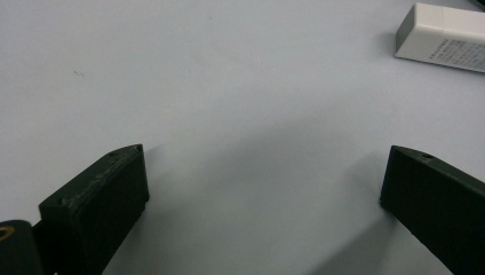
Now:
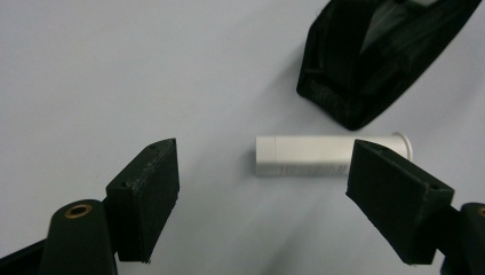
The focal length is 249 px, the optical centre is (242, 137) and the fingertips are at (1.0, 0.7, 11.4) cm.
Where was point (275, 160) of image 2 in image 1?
[440, 30]
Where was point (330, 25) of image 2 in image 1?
out of view
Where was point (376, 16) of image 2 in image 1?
out of view
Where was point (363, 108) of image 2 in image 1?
out of view
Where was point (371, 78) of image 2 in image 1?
out of view
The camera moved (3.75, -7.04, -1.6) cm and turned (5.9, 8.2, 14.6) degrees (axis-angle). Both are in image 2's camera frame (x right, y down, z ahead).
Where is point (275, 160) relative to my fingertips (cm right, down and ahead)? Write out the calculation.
Same point in image 1: (440, 30)
Lens distortion: small
With the camera's turn undone = (440, 30) rotated by (-5.9, -8.2, -14.6) degrees = (356, 31)
Disparity in y = 31 − 160 = -129 px
Pixels from centre = 31 − 137 = -106 px
Depth = (focal length × move down − pixels from centre × move ahead) / disparity = (249 × (-7.04) − (-106) × (-1.6)) / (-129) = (-1752.96 − 169.6) / (-129) = -1922.56 / (-129) = 14.9 cm
Right of the camera = (x − centre x) × depth / focal length = (275 − 242) × 14.9 / 249 = 2.0 cm
Down from the camera = (y − centre y) × depth / focal length = (160 − 137) × 14.9 / 249 = 1.4 cm
Offset = (right, down, depth) − fingertips = (2.0, 1.4, 14.9) − (1.0, 0.7, 11.4) = (1.0, 0.7, 3.5) cm
Between the fingers? no
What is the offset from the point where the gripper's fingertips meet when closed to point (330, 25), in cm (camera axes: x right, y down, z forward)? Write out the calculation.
Same point in image 1: out of view, so can't triangulate
Depth by eye ≈ 13.4 cm
Right of the camera = (x − centre x) × depth / focal length = (330 − 242) × 13.4 / 249 = 4.7 cm
Down from the camera = (y − centre y) × depth / focal length = (25 − 137) × 13.4 / 249 = -6.0 cm
Offset = (right, down, depth) − fingertips = (4.7, -6.0, 13.4) − (1.0, 0.7, 11.4) = (3.7, -6.7, 2.0) cm
Between the fingers? no
